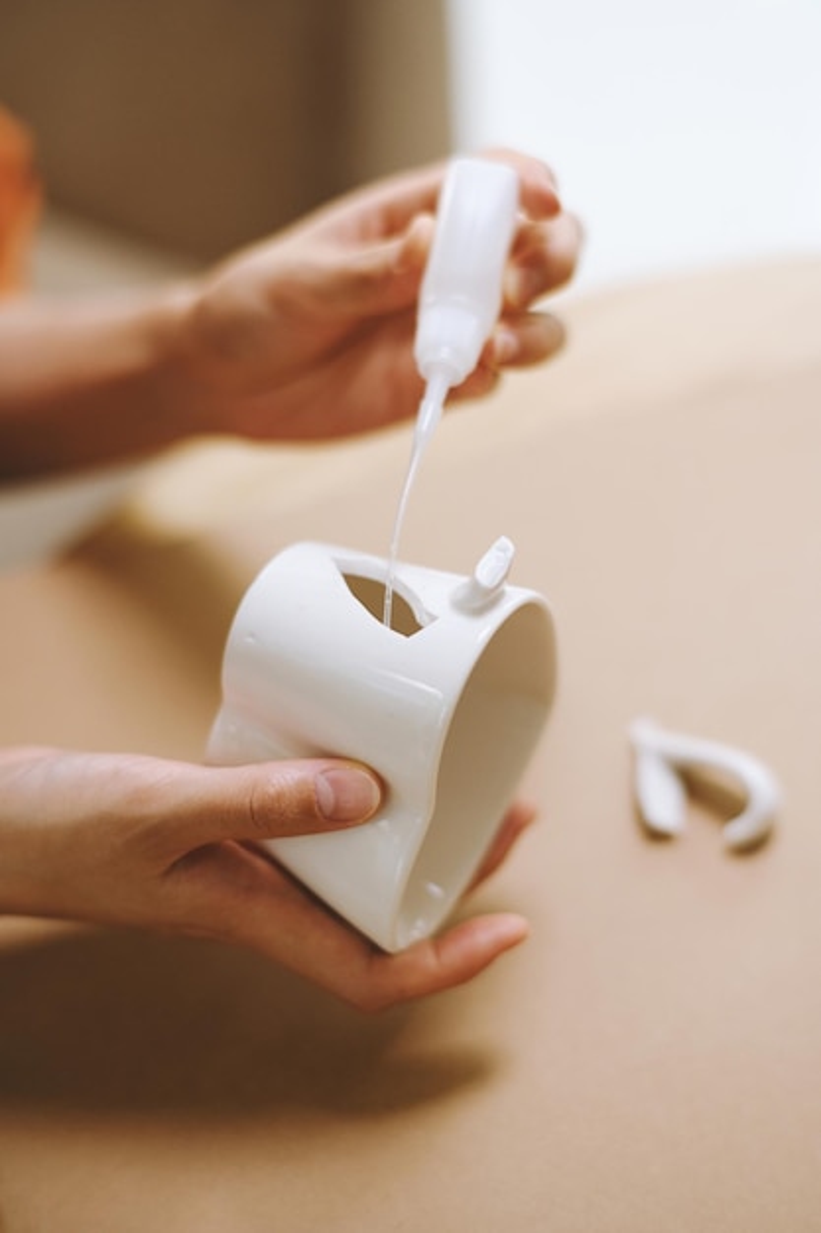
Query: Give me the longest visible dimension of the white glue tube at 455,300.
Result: 4.9 inches
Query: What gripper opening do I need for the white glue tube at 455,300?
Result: 0.8 inches
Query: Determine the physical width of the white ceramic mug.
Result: 3.5 inches
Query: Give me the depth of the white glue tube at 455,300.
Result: 17.3 inches
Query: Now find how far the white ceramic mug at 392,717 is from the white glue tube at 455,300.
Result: 4.9 inches
